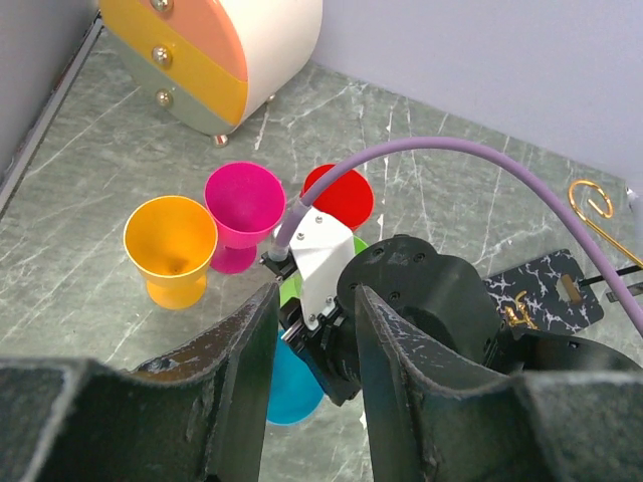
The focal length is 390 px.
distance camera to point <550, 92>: 28.2 inches
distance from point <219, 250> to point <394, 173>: 13.2 inches
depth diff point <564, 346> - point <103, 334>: -10.4 inches
